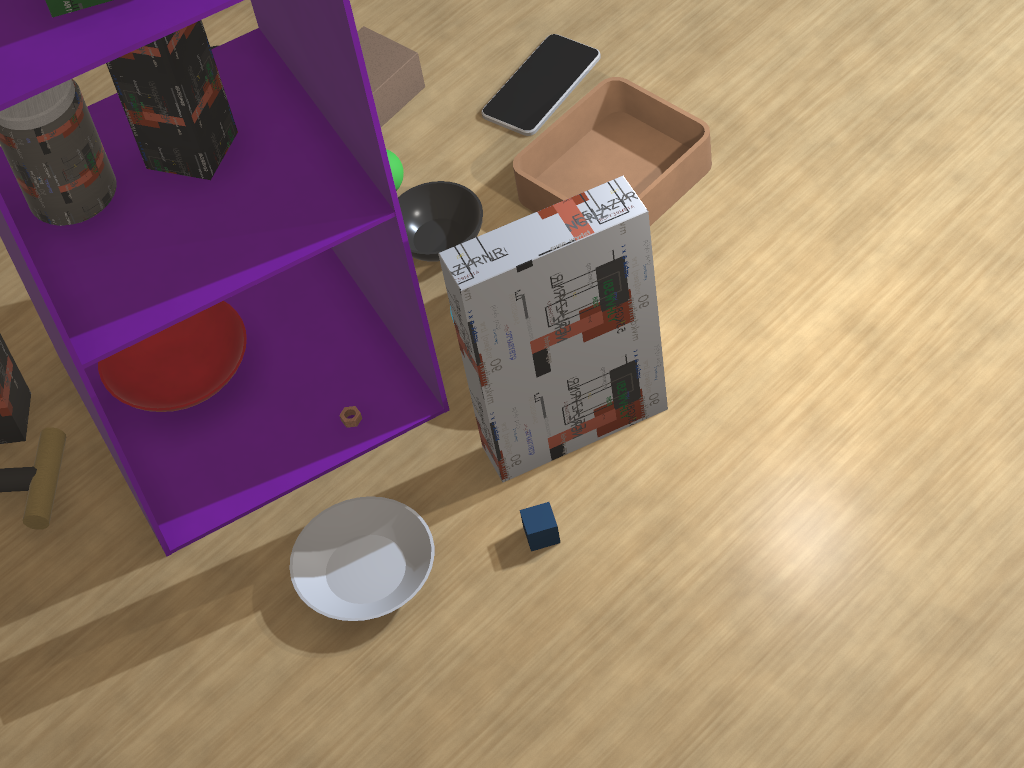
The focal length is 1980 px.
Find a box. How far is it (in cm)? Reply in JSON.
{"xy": [176, 103], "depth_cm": 178.7}
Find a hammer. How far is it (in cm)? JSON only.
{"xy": [38, 478], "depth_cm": 203.1}
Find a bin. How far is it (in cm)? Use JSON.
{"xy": [614, 148], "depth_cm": 224.9}
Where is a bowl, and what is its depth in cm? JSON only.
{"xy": [439, 217], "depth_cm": 221.5}
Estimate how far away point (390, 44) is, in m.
2.322
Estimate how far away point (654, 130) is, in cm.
225.9
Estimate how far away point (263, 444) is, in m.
2.049
